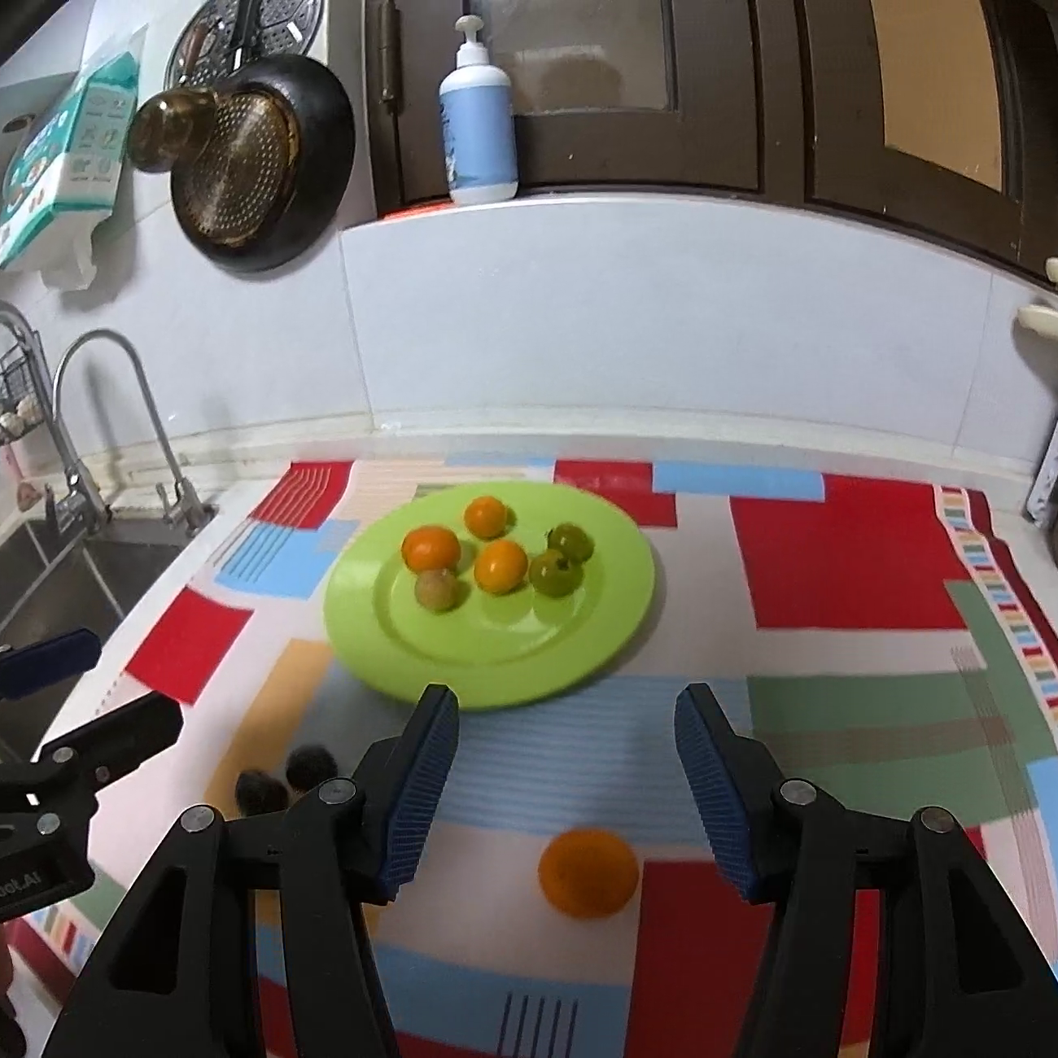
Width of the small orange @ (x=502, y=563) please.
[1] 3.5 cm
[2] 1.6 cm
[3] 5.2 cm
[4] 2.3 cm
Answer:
1
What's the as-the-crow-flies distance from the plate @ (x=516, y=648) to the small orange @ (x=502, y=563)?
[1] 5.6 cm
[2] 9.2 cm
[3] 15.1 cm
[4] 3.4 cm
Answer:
1
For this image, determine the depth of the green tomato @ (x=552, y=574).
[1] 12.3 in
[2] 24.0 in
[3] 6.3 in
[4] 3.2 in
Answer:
1
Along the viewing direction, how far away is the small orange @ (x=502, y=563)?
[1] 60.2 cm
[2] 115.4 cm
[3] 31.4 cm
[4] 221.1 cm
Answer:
3
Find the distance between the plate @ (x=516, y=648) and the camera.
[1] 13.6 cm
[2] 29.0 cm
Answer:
2
